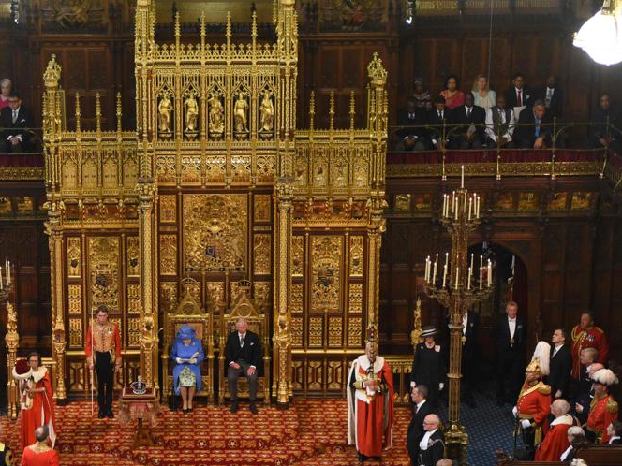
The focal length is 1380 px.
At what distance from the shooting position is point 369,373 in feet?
60.3

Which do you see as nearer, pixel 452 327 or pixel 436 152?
pixel 452 327

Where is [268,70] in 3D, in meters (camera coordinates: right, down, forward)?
(-0.59, -2.25, 19.01)

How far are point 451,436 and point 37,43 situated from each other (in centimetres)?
909

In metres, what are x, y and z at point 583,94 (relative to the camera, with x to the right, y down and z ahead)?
(4.35, -2.23, 22.36)

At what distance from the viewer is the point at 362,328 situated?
20506 millimetres

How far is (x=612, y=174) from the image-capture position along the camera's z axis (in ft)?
68.0

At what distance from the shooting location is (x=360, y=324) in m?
20.5

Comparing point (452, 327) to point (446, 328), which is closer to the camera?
point (452, 327)

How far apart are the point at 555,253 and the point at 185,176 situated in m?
6.06

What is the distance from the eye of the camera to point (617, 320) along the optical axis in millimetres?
21751

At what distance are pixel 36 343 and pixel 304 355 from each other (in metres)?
4.26

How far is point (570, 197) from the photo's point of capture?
69.7ft

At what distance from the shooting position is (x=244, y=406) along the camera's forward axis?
2017 cm

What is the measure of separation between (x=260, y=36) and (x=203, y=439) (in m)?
6.76

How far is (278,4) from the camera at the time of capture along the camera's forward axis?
62.7 ft

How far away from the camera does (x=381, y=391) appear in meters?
18.3

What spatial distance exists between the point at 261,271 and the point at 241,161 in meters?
1.73

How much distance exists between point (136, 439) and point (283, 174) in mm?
4208

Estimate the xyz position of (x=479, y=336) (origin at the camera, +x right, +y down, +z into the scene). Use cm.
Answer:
(266, 164, 2213)
